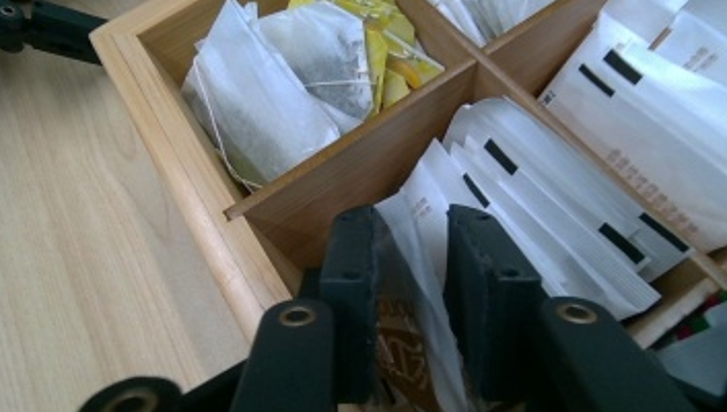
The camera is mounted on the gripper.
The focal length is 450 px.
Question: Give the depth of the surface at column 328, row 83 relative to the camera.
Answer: Approx. 13 centimetres

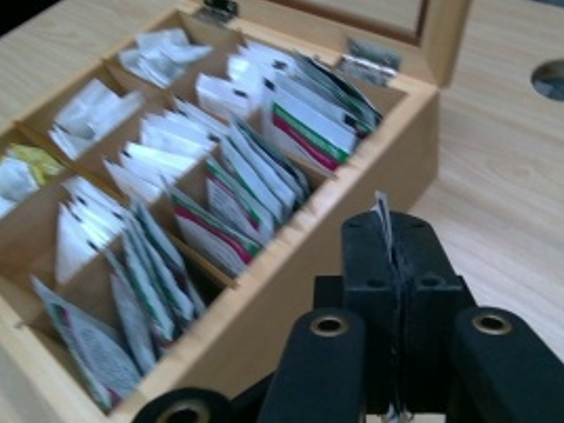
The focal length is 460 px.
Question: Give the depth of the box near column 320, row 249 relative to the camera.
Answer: Approx. 22 centimetres

